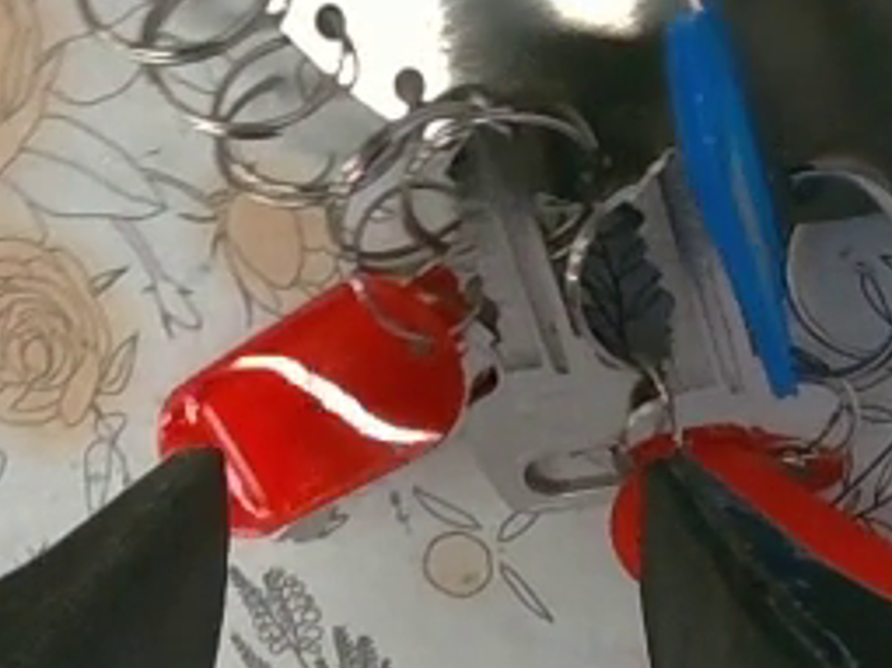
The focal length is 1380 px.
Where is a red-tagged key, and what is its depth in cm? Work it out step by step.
Position in the image: (348, 386)
Edges: (281, 321), (370, 479)
Size in the image = sqrt((370 - 281)^2 + (479 - 321)^2) = 181 px
Actual size ≈ 2.1 cm
Distance from the camera = focal length * actual size / size in the image = 1380 * 2.1 / 181 = 16.0 cm
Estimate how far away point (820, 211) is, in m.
0.153
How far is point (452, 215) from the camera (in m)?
0.158
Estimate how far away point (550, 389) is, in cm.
16.3
